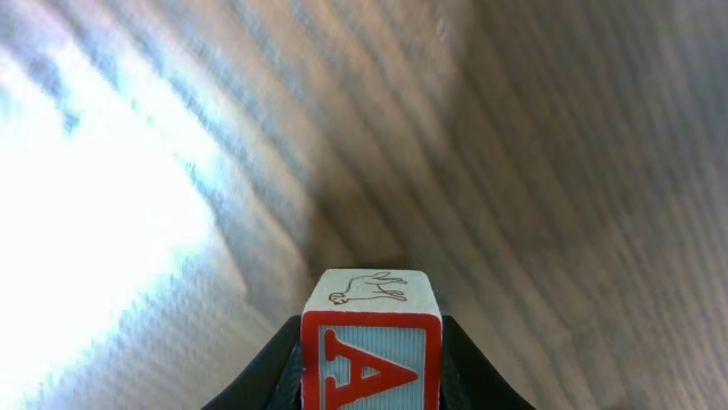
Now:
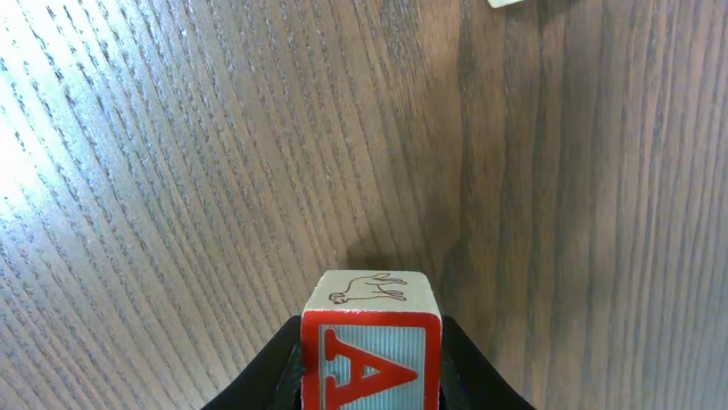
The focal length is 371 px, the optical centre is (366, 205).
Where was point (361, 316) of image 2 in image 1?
moved
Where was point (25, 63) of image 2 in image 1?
out of view
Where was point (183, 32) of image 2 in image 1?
out of view
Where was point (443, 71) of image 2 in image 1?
out of view
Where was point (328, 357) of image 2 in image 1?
moved
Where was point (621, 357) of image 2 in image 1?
out of view
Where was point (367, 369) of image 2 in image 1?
moved
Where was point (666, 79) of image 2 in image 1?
out of view
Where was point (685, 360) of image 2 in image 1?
out of view
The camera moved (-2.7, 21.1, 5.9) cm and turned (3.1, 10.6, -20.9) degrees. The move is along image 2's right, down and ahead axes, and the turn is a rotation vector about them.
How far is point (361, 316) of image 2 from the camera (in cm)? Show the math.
Same point in image 1: it moved, so can't triangulate
Estimated depth ≈ 7.5 cm
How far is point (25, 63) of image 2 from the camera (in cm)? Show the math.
Same point in image 1: out of view, so can't triangulate
Estimated depth ≈ 8.4 cm
